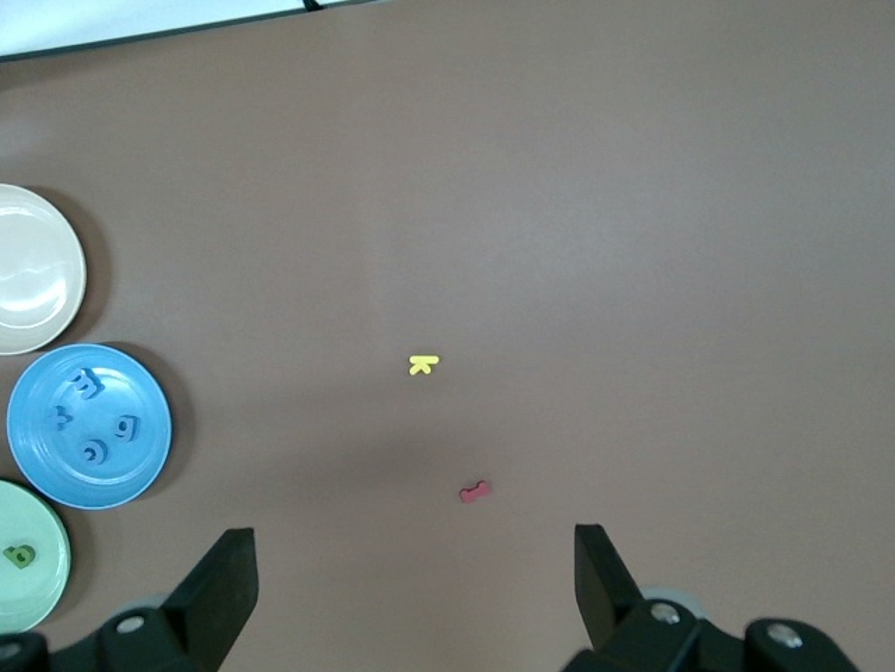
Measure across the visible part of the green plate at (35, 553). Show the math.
Real size ≈ 16.2 cm
Opposite edges: (35, 496), (35, 625)
Size in the image = 625 − 496 = 129 px
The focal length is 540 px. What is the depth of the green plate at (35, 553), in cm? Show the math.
Depth = focal length × real size / size in the image = 540 × 16.2 / 129 = 67.8 cm
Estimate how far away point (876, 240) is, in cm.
60.8
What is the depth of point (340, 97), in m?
0.622
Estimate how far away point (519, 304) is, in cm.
63.1
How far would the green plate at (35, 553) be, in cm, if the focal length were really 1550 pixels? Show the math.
Depth = focal length × real size / size in the image = 1550 × 16.2 / 129 = 194.7 cm
